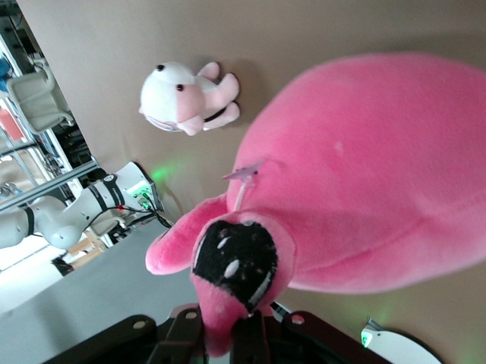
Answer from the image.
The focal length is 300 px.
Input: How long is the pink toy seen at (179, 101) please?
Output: 6.4 inches.
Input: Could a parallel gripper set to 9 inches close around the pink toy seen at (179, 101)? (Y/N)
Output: Y.
